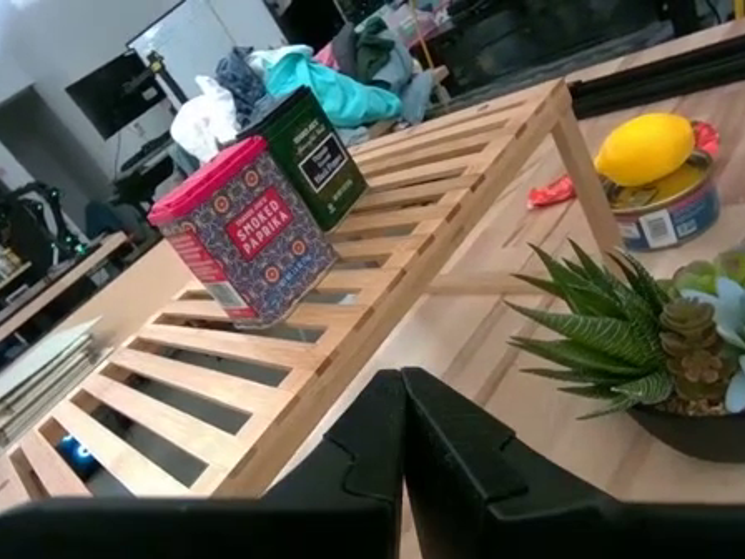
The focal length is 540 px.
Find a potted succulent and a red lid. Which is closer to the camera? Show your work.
Potted succulent: at (704, 351), depth ≈ 22.5 cm
Red lid: at (208, 180), depth ≈ 27.0 cm
Comparison: 22.5 < 27.0
Answer: potted succulent
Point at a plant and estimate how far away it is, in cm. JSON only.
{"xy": [607, 351], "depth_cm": 26.5}
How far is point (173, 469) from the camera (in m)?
0.239
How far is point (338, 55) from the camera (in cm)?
148.7
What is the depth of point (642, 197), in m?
0.421
